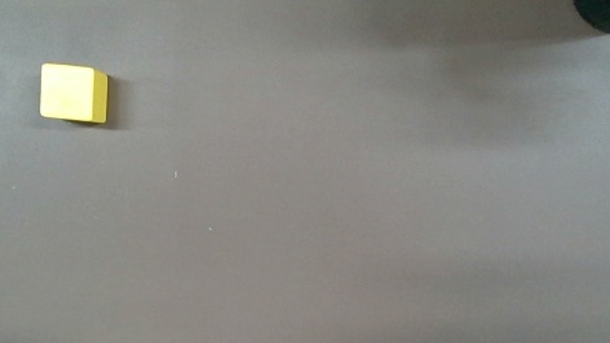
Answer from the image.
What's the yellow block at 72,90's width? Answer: I'd say 61 millimetres.
